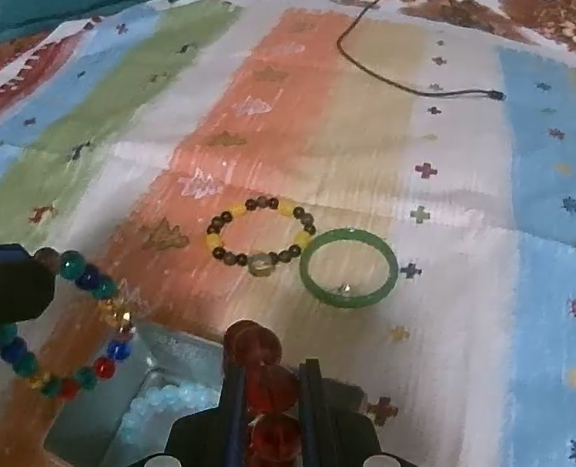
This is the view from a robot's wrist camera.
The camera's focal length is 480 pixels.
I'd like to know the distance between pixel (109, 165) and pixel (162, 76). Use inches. 6.8 in
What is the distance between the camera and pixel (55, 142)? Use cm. 46.9 cm
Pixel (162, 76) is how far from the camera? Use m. 0.547 m
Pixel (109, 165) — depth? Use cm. 43.1 cm
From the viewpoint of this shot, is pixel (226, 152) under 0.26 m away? Nope
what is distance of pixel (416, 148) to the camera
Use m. 0.438 m
